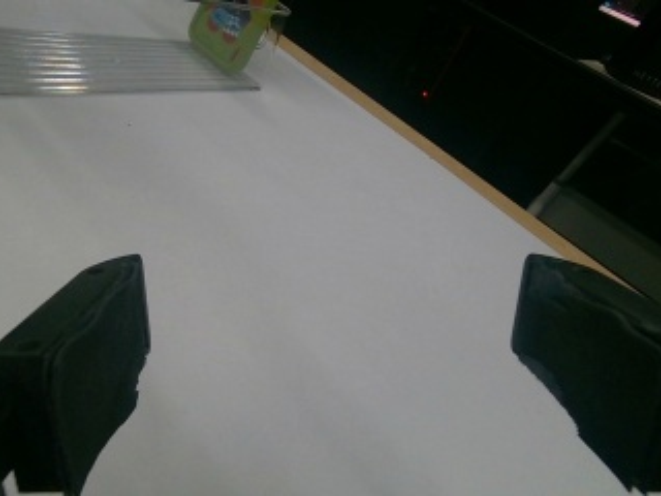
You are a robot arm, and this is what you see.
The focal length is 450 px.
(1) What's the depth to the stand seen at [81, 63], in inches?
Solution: roughly 12.6 inches
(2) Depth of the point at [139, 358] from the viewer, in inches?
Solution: roughly 3.2 inches
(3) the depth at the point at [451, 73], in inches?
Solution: roughly 74.3 inches
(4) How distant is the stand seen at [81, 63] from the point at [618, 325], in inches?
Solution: roughly 14.6 inches
